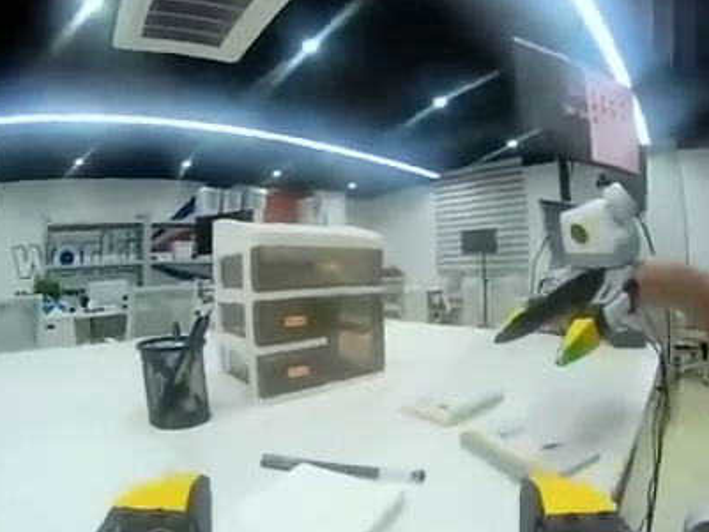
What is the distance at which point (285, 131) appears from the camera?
423.5 centimetres

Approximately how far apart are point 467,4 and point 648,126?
2.95 meters

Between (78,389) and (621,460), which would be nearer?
(621,460)

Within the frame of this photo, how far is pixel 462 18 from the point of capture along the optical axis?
7.456 ft

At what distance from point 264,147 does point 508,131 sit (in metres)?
3.16

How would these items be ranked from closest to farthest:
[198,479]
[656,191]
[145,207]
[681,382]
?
[198,479], [681,382], [656,191], [145,207]

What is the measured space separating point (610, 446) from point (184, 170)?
5.77 metres

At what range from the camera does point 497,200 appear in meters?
5.20

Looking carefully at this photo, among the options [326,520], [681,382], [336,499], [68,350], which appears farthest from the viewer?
[681,382]

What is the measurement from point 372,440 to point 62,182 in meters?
5.69

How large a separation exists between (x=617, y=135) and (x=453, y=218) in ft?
15.30

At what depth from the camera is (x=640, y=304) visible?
0.948 ft

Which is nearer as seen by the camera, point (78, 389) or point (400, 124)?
point (78, 389)

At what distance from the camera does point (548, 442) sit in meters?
0.28

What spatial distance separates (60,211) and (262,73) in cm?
347.9

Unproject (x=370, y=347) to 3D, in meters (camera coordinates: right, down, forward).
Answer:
(0.025, 0.127, 0.576)

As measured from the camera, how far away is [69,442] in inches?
11.33

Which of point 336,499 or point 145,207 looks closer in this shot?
point 336,499

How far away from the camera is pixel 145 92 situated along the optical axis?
9.444 feet

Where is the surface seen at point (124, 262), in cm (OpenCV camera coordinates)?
(-308.7, -11.9, 434.5)

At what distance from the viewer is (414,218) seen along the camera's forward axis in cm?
599.5

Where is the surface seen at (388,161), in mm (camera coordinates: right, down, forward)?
(469, -1496, 5188)

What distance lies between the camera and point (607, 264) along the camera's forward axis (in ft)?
1.05
